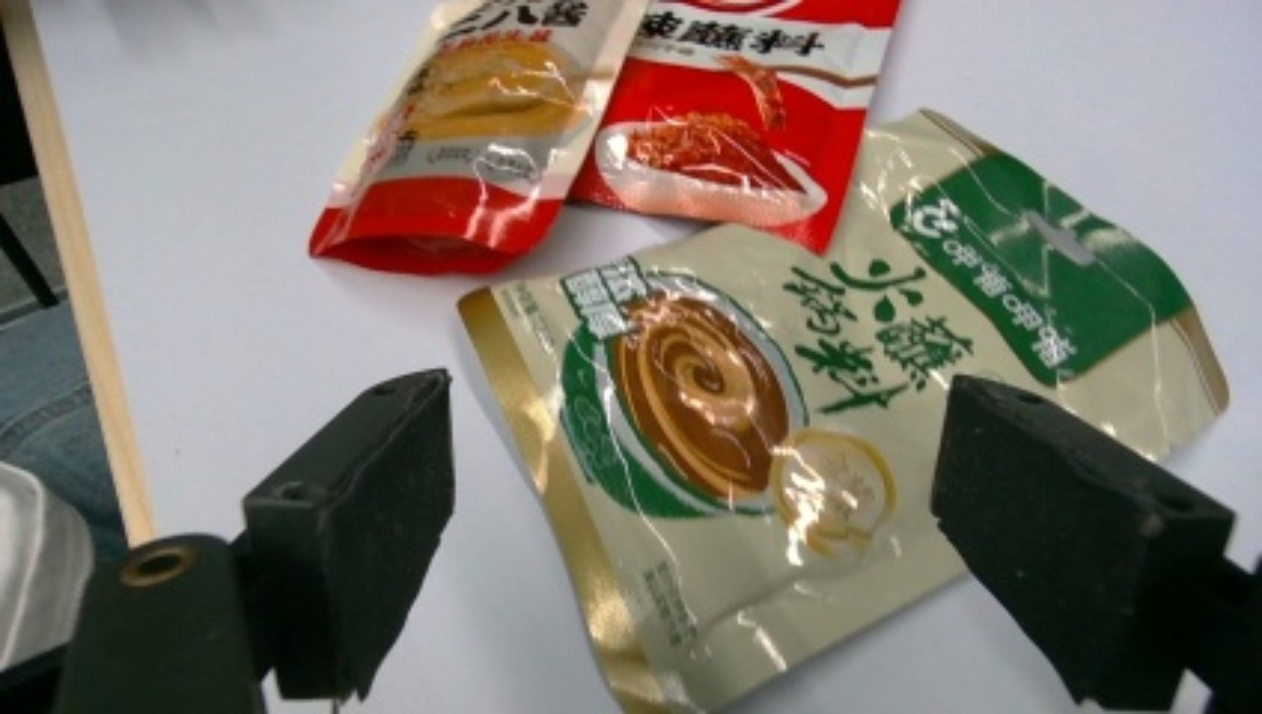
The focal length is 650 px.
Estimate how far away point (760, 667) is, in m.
0.130
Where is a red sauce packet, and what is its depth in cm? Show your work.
Position in the image: (724, 147)
Opposite edges: (622, 74), (861, 127)
Apparent span = sqrt((861 - 622)^2 + (127 - 74)^2) = 245 px
Physical span: about 8.2 cm
Distance from the camera = focal length * physical span / apparent span = 650 * 8.2 / 245 = 21.8 cm
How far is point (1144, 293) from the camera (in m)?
0.176
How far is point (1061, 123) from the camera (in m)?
0.231
